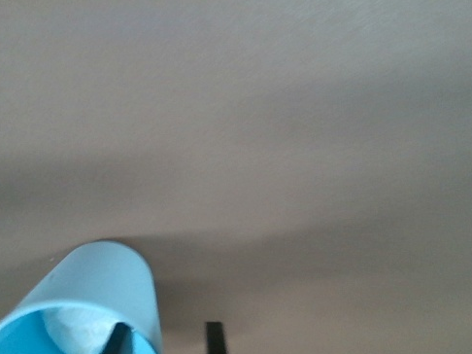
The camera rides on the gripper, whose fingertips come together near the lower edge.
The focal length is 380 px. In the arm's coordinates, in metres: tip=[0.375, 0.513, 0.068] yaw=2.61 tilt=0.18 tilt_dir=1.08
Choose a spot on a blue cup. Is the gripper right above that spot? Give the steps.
Blue cup: at (99, 288)
Spot straight below the gripper: (168, 339)
Error right in the picture: about -0.029 m
Error up in the picture: about 0.024 m
Picture right, in the arm's axes = (cos(yaw), sin(yaw)) = (cos(2.61), sin(2.61)) = (-0.862, 0.507)
Picture up, in the arm's axes = (-sin(yaw), cos(yaw)) = (-0.507, -0.862)
Move = error right * picture right + error up * picture up = -0.029 * (-0.862, 0.507) + 0.024 * (-0.507, -0.862) = (0.013, -0.035) m
New position = tip + move = (0.375, 0.513) + (0.013, -0.035) = (0.388, 0.478) m
Length of the move = sqrt(0.013^2 + (-0.035)^2) = 0.037 m
Lined up (within 0.02 m)? 0.037 >= 0.02, so no
